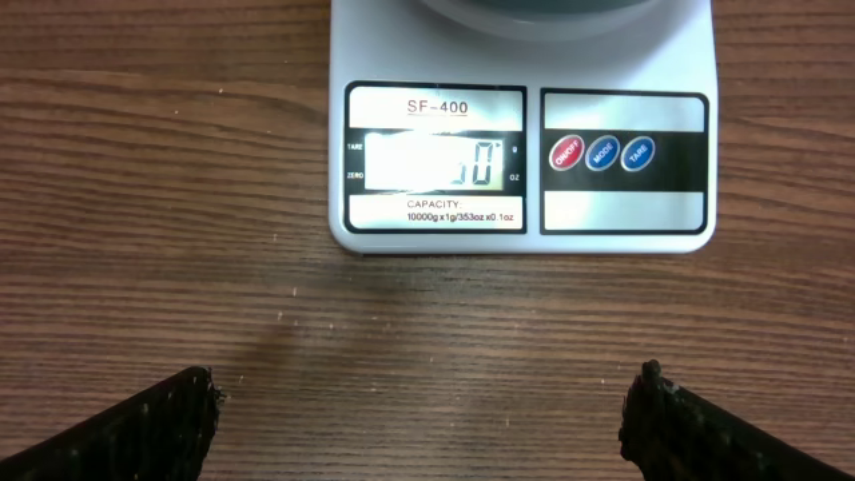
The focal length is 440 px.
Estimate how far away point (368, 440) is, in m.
0.17
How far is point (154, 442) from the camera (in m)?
0.08
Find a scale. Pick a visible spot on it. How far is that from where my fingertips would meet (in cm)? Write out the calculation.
Where the fingertips would meet: pixel (425, 395), depth ≈ 9.5 cm
Scale: pixel (524, 111), depth ≈ 16.4 cm
Ahead = object depth - fingertip depth = 16.4 - 9.5 = 6.9 cm
Right of the fingertips ≈ 3.7 cm
Down from the fingertips ≈ -8.3 cm
Distance = sqrt(ahead^2 + right^2 + down^2) = sqrt(6.9^2 + 3.7^2 + (-8.3)^2) = 11.4 cm
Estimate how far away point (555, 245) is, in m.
0.17
